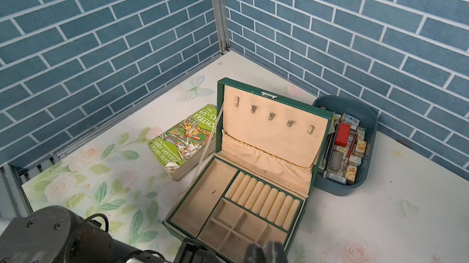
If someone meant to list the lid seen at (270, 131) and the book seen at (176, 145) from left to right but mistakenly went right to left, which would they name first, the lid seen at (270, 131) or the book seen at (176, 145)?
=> The lid
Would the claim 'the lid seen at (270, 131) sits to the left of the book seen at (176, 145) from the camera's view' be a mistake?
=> Yes
